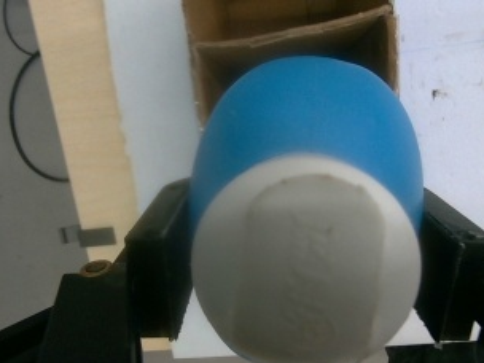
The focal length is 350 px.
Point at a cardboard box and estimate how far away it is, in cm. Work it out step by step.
Pixel: (308, 32)
Opposite edges: (192, 62), (395, 34)
Size in pixels = √((395 - 192)² + (62 - 34)²) = 205 px
Physical size ≈ 9.7 cm
Distance from the camera = focal length · physical size / size in pixels = 350 · 9.7 / 205 = 16.6 cm
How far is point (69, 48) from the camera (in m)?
0.352
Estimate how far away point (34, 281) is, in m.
1.182
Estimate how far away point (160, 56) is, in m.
0.335
